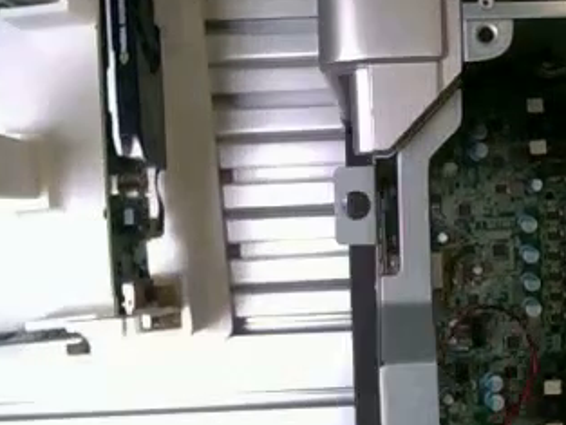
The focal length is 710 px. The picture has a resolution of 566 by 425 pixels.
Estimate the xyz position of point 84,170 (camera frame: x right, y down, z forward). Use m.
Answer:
(-0.102, -0.022, 0.390)

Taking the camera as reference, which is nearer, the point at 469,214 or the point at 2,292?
the point at 469,214

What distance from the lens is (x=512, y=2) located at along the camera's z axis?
203 mm

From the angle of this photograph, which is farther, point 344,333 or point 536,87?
point 344,333

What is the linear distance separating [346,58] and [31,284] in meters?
0.249

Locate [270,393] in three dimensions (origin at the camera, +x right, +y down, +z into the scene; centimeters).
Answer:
(-0.6, 9.5, 38.1)

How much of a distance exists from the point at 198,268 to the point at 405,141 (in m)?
0.189

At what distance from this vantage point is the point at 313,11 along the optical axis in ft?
1.254

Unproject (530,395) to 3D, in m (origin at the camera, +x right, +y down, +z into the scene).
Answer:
(0.123, 0.092, 0.343)

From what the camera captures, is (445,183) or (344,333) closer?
(445,183)

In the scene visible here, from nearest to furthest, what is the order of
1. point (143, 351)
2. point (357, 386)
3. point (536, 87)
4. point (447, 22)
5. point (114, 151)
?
point (447, 22) < point (114, 151) < point (536, 87) < point (357, 386) < point (143, 351)

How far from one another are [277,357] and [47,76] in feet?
0.625

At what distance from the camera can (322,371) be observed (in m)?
0.378

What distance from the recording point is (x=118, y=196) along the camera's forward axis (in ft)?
1.019

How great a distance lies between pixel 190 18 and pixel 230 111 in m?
0.053

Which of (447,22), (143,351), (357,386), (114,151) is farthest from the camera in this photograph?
(143,351)

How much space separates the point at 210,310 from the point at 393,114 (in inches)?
8.03

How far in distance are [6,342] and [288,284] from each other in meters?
0.140

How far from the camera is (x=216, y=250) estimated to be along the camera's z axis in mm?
385

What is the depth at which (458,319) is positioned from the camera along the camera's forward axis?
1.143 ft

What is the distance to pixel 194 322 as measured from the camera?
0.378 m

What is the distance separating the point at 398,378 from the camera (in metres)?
0.204

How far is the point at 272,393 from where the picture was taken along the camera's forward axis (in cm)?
38.1
